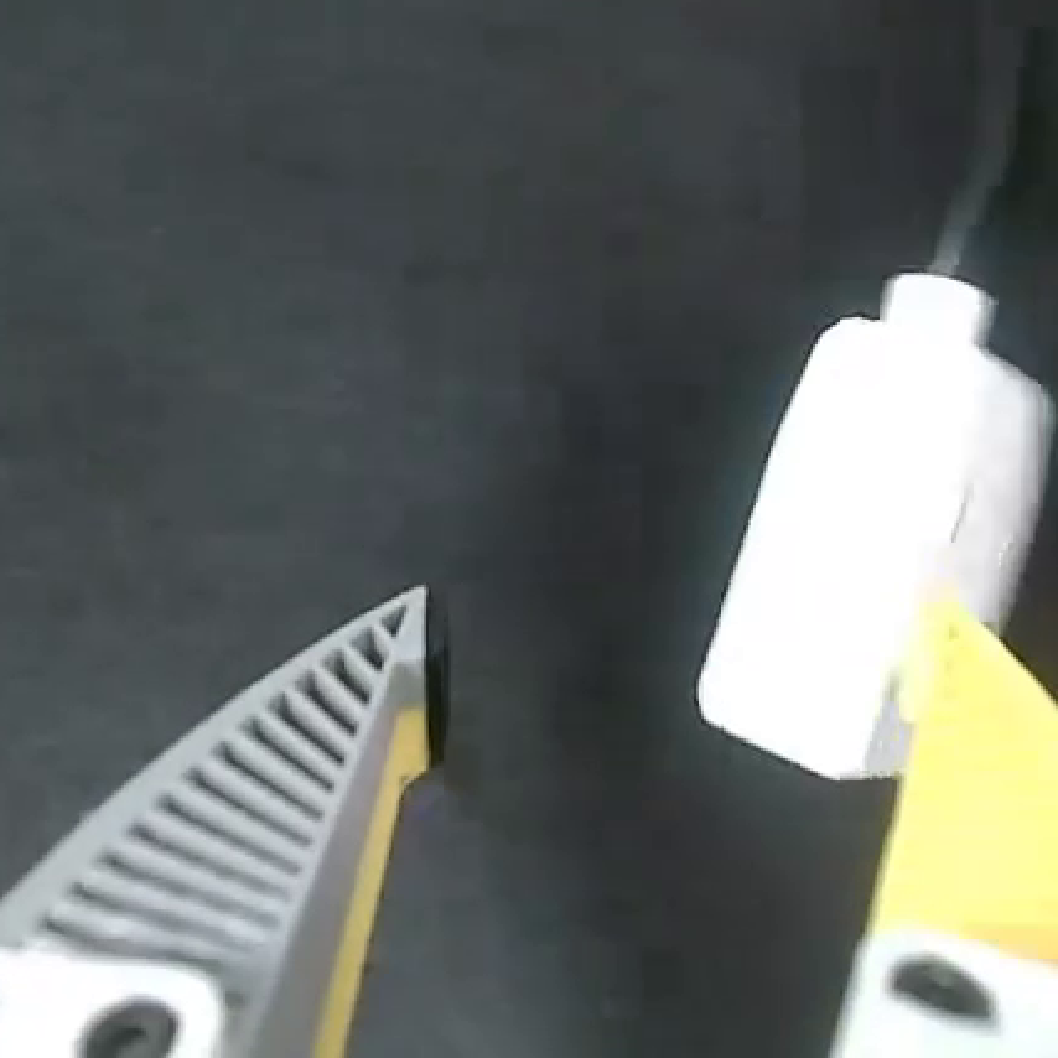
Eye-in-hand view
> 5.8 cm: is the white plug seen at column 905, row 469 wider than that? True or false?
False.
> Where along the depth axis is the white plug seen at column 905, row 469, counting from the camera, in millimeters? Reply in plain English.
The white plug seen at column 905, row 469 has a depth from the camera of 115 mm.
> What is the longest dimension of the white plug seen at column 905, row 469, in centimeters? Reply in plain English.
From one end to the other, the white plug seen at column 905, row 469 is roughly 5.3 cm.
